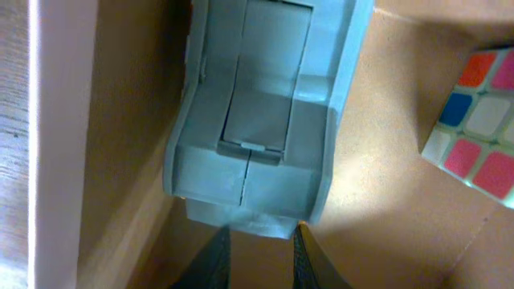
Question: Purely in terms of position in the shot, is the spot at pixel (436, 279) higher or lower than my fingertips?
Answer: lower

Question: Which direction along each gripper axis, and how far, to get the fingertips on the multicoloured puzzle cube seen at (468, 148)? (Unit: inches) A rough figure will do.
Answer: 4 inches right, 1 inch up, 1 inch forward

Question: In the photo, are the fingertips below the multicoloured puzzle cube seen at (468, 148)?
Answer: yes

